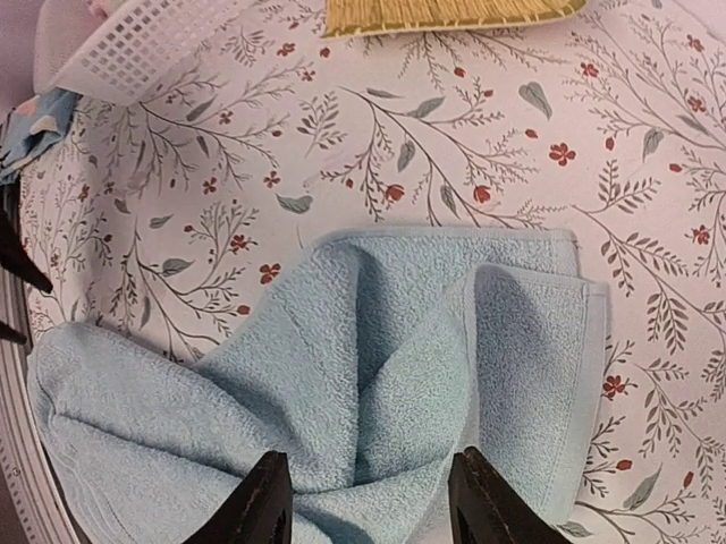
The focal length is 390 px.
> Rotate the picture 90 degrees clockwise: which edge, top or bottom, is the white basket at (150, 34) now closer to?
top
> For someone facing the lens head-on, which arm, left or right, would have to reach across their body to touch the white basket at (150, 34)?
left
